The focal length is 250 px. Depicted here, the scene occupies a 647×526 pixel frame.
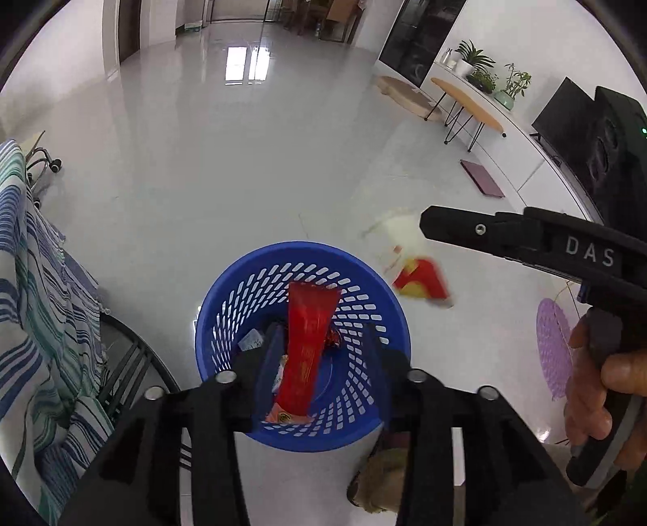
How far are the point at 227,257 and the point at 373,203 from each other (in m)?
0.491

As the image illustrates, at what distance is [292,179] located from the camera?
2.459 ft

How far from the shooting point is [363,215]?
0.747 m

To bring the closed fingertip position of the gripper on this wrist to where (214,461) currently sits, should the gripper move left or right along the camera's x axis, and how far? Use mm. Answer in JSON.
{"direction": "left", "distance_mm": 25}

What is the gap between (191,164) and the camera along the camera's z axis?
2.249ft

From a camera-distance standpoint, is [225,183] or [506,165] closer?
[225,183]

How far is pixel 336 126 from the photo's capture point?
3.256ft

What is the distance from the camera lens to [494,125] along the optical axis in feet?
3.284

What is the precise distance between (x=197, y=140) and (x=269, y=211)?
464mm

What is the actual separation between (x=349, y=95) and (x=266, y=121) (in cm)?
69.6

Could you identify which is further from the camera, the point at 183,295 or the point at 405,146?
the point at 405,146

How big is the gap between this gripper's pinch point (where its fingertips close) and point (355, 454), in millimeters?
456

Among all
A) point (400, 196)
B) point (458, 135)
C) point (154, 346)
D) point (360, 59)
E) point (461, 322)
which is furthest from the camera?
point (360, 59)

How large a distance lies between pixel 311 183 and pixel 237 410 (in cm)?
76.5

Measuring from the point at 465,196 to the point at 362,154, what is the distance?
1.728ft

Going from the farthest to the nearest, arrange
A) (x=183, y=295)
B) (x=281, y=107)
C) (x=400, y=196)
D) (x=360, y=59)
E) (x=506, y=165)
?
1. (x=360, y=59)
2. (x=506, y=165)
3. (x=281, y=107)
4. (x=400, y=196)
5. (x=183, y=295)

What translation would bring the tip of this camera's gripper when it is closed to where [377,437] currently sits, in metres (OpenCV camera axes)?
(0.118, 0.325, 0.312)

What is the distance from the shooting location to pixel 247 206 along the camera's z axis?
0.656 meters

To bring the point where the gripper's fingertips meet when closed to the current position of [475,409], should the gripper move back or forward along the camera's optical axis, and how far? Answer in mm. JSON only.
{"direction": "back", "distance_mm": 71}

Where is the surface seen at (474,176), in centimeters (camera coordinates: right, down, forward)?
(83.0, -52.2, 110.9)

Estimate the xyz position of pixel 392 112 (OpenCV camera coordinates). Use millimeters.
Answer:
(423, -979, 1262)

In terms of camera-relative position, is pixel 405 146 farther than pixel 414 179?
Yes

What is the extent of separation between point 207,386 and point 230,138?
953mm

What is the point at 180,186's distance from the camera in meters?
0.632

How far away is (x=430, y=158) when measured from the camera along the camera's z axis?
3.522ft

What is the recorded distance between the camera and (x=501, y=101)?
1045mm

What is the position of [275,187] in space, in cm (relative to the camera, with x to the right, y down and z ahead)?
(-14.3, -25.2, 71.2)
